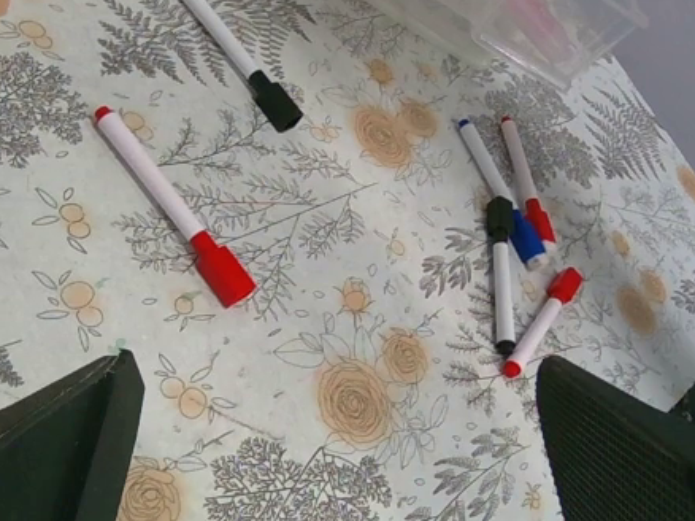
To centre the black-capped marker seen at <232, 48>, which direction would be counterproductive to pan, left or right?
Right
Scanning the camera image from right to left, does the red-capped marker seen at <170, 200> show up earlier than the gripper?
No
